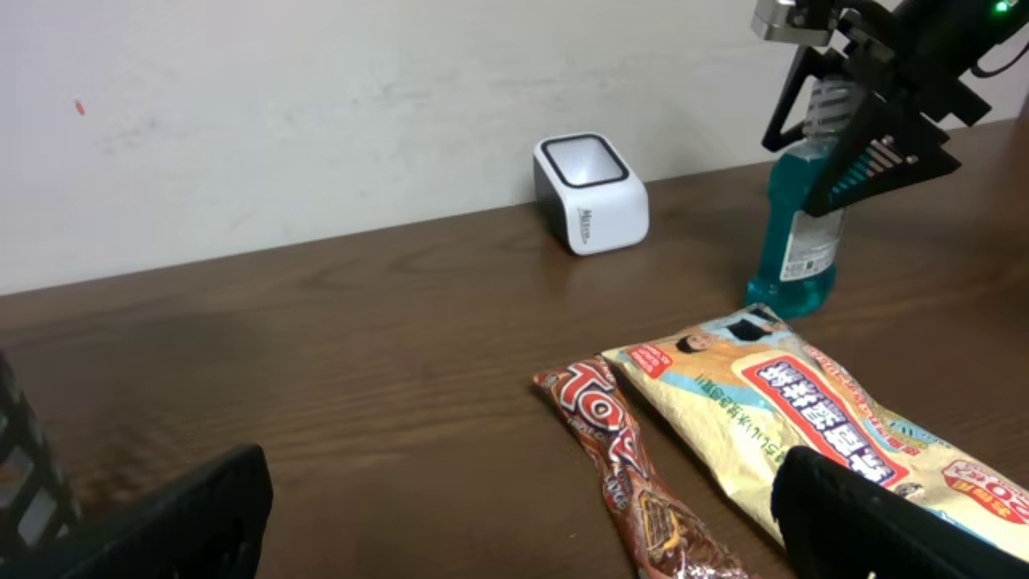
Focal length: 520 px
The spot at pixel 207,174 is 9.0 centimeters above the table.
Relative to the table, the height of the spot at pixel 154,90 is 17.3 centimeters.
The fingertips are 16.9 centimeters off the table.
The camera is 24.8 centimeters above the table.
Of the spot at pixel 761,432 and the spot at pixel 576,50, the spot at pixel 761,432 is lower.
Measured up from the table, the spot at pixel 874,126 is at 15.8 centimeters.
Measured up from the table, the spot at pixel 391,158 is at 7.8 centimeters.
